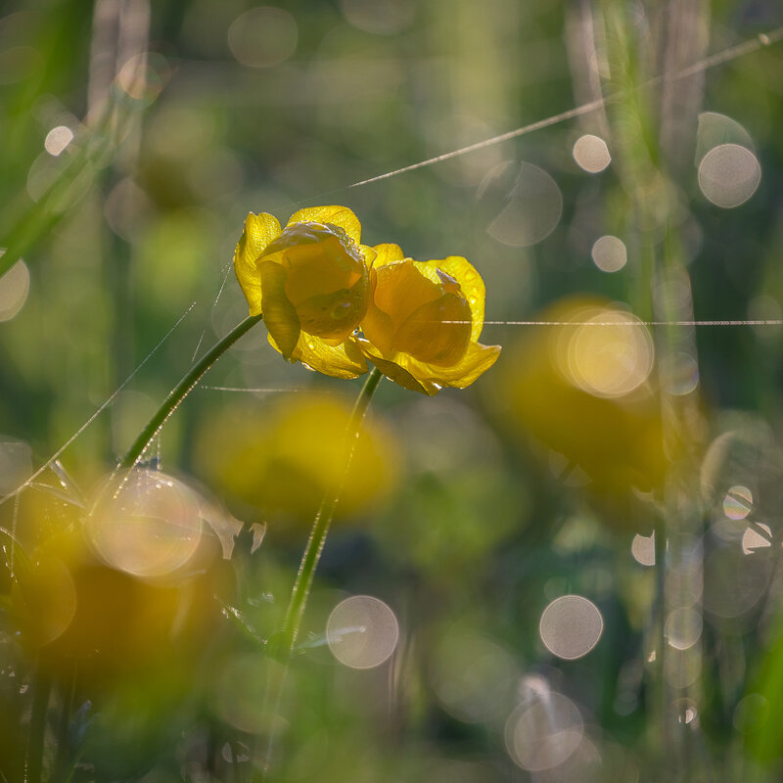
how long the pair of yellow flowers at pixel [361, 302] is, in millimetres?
I'd put the pair of yellow flowers at pixel [361, 302] at 51 millimetres.

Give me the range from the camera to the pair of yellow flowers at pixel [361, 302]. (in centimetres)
Looks like 23.5 centimetres.

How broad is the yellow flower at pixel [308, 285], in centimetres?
Roughly 2.3 centimetres.

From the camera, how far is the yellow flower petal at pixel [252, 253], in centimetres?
The camera is 24.8 centimetres from the yellow flower petal at pixel [252, 253].

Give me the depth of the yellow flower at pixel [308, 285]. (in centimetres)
23.2 centimetres or so.

